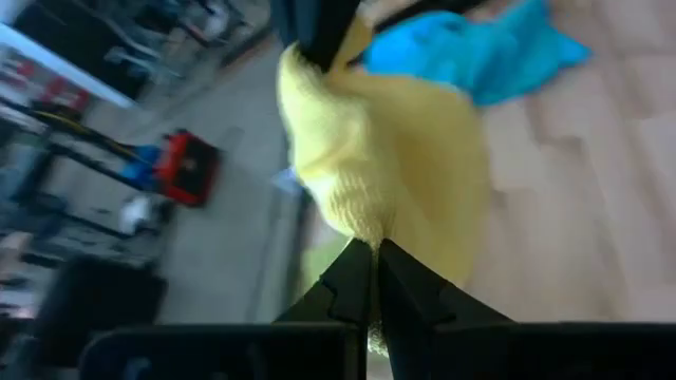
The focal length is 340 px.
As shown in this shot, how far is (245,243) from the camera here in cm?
207.8

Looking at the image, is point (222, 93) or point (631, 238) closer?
point (631, 238)

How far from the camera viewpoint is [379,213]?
0.104 m

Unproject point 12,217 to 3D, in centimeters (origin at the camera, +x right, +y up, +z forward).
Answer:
(-241.5, -18.3, 248.7)

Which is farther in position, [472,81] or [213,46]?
[213,46]

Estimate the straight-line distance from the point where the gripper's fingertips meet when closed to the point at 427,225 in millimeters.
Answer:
34

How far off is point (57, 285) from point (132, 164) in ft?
4.476

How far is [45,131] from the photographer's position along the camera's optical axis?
268.5 cm

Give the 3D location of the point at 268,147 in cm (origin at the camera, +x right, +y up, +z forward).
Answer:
(-51.1, 32.5, 242.5)

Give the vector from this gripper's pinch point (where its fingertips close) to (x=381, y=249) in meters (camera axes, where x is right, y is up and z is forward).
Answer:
(0.001, 0.003, -0.014)

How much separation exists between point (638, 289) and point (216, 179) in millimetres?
2707

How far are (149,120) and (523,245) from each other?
5003 mm

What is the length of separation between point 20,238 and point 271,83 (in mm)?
2055

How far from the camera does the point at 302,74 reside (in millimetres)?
114

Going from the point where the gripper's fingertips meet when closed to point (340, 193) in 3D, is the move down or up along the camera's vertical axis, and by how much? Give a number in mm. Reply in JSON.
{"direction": "up", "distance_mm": 19}

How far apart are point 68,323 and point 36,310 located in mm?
248

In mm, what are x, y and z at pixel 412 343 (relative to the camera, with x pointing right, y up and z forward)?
(14, -29, 66)

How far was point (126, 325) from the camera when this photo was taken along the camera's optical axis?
208.7cm

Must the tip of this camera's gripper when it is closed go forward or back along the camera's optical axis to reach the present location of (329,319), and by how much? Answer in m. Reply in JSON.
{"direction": "back", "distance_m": 0.050}

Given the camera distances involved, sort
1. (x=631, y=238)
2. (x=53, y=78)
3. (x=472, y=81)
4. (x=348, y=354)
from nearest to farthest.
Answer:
(x=348, y=354) → (x=631, y=238) → (x=472, y=81) → (x=53, y=78)

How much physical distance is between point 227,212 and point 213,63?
232.9 centimetres

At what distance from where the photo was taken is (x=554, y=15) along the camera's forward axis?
424 millimetres

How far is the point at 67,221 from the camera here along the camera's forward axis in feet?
8.859

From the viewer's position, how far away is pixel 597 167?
1.047 feet

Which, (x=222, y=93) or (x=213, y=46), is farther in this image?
(x=213, y=46)

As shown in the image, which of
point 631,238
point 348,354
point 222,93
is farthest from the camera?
point 222,93

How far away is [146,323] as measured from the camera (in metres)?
2.179
